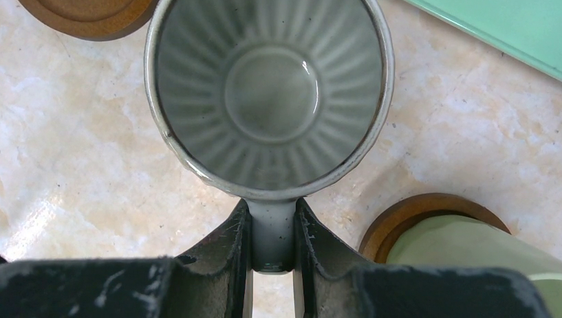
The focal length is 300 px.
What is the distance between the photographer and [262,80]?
139 millimetres

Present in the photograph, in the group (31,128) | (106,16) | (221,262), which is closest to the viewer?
(221,262)

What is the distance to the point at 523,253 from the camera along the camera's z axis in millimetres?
131

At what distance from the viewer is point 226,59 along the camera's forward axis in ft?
0.430

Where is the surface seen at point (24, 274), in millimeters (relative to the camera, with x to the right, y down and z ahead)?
(-28, 13, 33)

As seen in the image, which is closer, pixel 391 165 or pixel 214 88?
pixel 214 88

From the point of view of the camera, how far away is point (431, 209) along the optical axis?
198 millimetres

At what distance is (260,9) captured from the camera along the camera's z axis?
121mm

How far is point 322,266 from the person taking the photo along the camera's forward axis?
0.222 feet

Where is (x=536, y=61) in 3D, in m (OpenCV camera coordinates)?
(0.164, -0.063, 0.187)

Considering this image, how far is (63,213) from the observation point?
22.5 cm

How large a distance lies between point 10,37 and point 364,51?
24.7 cm

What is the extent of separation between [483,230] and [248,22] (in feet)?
0.530

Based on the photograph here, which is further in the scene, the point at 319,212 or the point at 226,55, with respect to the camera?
the point at 319,212

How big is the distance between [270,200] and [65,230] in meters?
0.205

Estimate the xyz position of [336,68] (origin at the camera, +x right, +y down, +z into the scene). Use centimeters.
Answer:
(2.4, -3.9, 12.8)

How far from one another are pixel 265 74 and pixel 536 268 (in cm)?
14.0

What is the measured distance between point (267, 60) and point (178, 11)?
46mm

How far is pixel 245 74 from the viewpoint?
0.451 ft

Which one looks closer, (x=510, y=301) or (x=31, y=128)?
(x=510, y=301)

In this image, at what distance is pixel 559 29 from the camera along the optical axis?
18.5 centimetres

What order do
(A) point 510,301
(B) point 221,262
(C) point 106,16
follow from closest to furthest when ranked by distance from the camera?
(A) point 510,301
(B) point 221,262
(C) point 106,16

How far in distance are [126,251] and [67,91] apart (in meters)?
0.125
